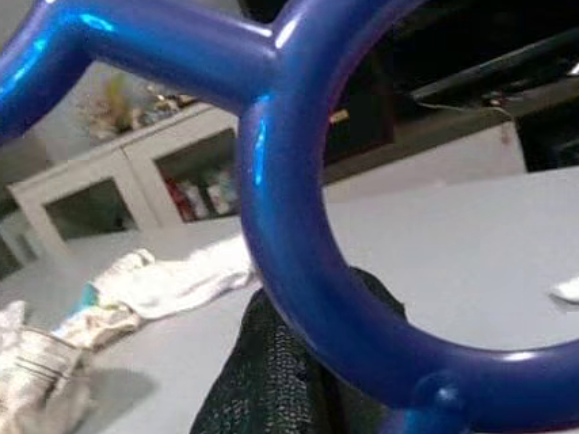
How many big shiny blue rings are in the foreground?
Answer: There is one big shiny blue ring, partly cut off by the edge of the photo.
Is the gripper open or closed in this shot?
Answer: I can't tell for sure, because the gripper's jaws aren't clearly visible behind the blue object.
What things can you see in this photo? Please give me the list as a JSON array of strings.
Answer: ["shiny blue tubular ring-shaped object", "black textured object", "white crumpled cloth", "pale grey tabletop", "white cabinet with dark door panels"]
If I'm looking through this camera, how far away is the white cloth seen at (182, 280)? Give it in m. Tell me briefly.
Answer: About 0.724m from the camera.
